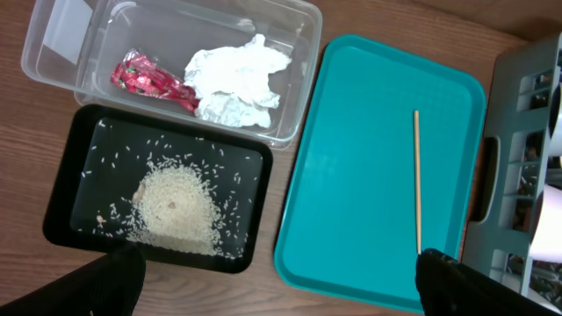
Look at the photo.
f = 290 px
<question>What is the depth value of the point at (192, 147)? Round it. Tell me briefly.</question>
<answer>43 centimeters, roughly.</answer>
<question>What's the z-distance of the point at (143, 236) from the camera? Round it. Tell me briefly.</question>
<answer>Estimated at 41 centimeters.</answer>
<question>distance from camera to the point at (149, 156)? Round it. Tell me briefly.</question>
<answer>42 centimeters or so.</answer>
